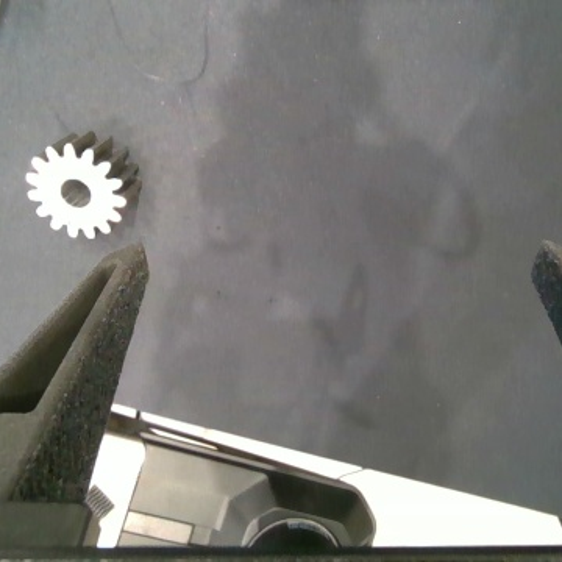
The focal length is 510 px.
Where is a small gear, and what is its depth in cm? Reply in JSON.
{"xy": [85, 180], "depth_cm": 25.2}
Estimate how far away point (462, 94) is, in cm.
25.9
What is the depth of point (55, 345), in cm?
9.1
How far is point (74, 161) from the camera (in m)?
0.247
